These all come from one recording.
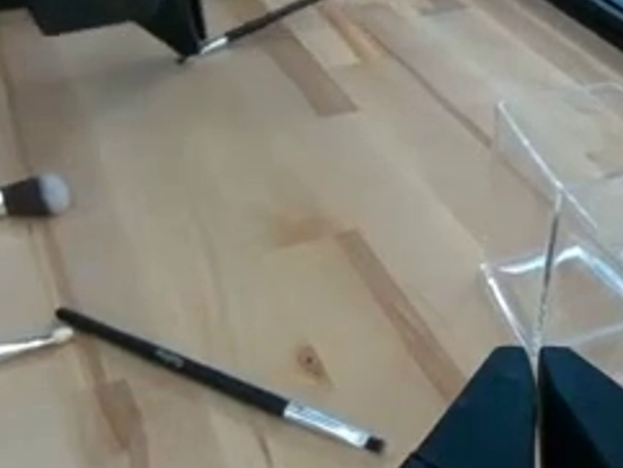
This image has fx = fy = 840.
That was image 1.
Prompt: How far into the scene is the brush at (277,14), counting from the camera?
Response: 56 cm.

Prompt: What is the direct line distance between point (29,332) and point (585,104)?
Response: 31 cm.

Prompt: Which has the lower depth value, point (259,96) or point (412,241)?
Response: Point (412,241).

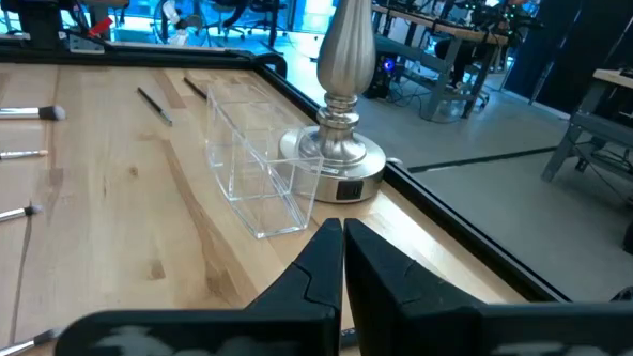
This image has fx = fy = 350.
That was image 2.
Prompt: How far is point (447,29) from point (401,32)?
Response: 85 cm.

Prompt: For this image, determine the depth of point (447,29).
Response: 293 cm.

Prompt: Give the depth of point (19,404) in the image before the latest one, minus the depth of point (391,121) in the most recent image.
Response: -273 cm.

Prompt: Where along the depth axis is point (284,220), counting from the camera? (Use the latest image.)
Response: 34 cm.

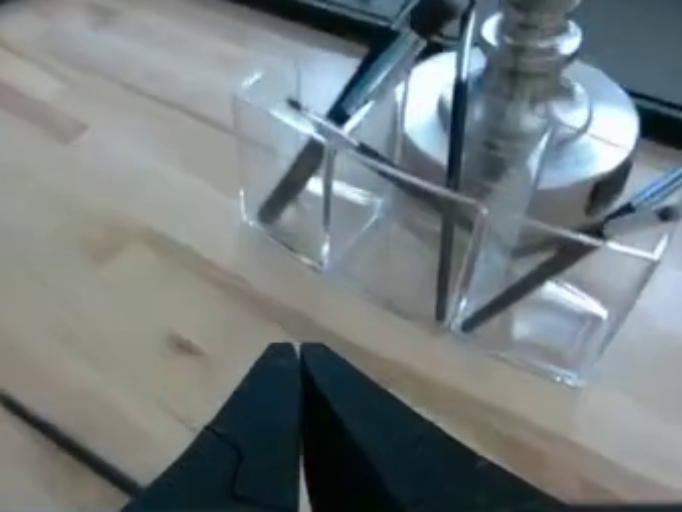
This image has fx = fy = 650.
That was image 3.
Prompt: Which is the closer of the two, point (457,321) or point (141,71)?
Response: Point (457,321).

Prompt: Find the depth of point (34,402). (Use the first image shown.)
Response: 31 cm.

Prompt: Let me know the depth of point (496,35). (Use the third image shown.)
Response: 33 cm.

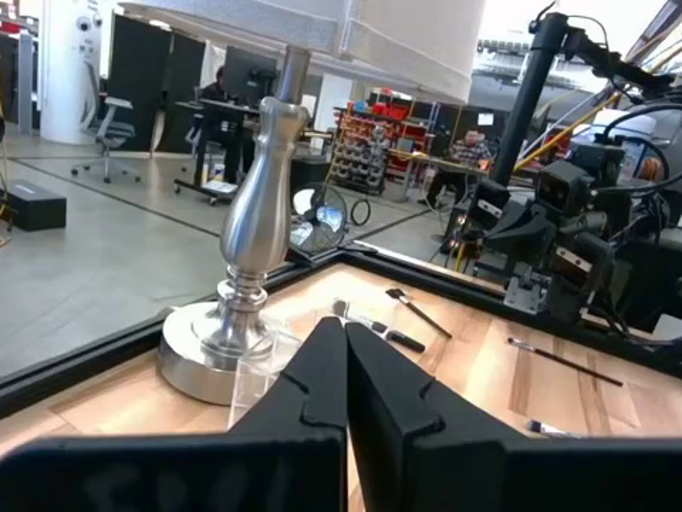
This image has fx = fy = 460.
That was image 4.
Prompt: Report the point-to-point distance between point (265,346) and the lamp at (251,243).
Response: 9 cm.

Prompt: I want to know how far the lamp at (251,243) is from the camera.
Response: 38 cm.

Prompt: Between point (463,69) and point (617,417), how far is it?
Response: 32 cm.

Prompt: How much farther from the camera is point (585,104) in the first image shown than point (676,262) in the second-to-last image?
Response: 11 cm.

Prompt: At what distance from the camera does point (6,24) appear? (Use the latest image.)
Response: 389 cm.

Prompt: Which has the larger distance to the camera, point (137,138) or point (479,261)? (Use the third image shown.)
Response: Point (137,138).

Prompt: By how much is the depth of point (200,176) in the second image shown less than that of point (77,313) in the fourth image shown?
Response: 136 cm.

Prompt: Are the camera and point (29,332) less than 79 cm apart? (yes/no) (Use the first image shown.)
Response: Yes.

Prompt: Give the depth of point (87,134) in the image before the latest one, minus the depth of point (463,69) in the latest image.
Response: 10 cm.

